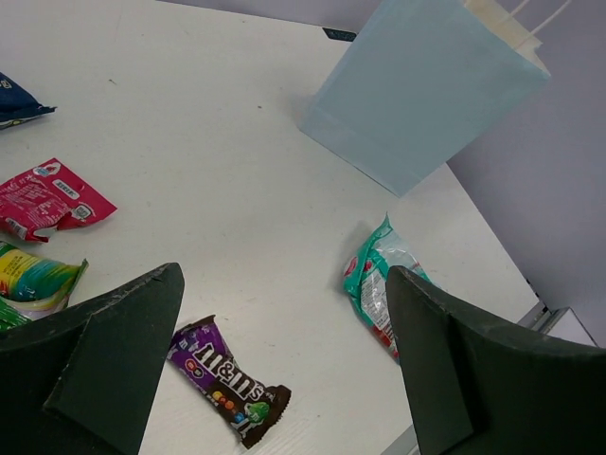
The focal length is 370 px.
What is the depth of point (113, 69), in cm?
47.1
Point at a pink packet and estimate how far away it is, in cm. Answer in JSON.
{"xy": [47, 199], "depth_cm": 33.9}
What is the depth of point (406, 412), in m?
0.44
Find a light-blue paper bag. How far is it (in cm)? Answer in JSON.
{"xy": [434, 70], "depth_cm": 45.4}
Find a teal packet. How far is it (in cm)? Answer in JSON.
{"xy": [383, 251], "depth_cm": 48.8}
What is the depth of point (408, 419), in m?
0.44
